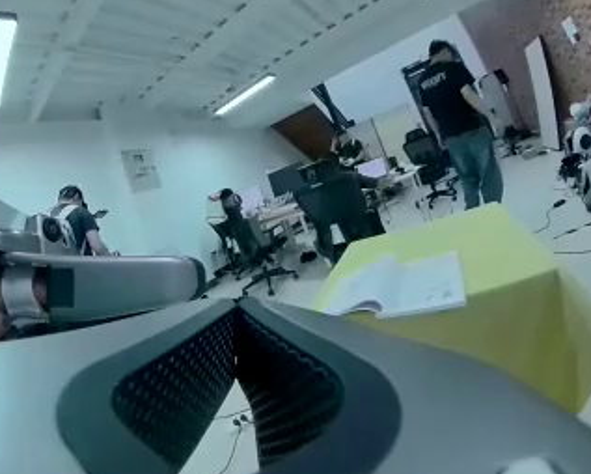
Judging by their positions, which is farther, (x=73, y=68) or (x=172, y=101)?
(x=172, y=101)

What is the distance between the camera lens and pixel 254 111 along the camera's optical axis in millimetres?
4868

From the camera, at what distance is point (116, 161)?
3021 millimetres

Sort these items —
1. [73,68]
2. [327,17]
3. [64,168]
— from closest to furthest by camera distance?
[73,68], [64,168], [327,17]

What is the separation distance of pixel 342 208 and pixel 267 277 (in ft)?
4.454

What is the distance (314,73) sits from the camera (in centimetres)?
419.8

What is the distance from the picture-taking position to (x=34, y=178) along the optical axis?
2.246 m

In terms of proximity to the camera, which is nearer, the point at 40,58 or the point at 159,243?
the point at 40,58

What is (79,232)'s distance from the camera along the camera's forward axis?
154.6cm

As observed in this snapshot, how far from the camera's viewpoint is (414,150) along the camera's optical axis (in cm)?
430.2

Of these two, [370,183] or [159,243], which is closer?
[370,183]

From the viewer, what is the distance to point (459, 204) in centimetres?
362.8

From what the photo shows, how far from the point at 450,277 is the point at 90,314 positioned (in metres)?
0.716

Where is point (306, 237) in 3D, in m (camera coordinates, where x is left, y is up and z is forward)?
(-0.198, -0.020, 5.073)

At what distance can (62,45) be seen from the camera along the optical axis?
147.1cm

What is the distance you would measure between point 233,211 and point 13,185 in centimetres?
245.4

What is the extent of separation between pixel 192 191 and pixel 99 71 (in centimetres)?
217.0

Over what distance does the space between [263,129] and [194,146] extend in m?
1.738

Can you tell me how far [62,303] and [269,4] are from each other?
3.068m

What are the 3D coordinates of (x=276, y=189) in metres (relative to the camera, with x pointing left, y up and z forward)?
(0.264, 0.686, 4.089)

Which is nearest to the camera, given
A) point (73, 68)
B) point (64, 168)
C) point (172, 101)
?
point (73, 68)

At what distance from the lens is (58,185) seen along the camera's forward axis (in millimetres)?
2467

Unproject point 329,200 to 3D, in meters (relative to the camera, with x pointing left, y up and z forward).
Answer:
(-0.282, 0.295, 2.363)
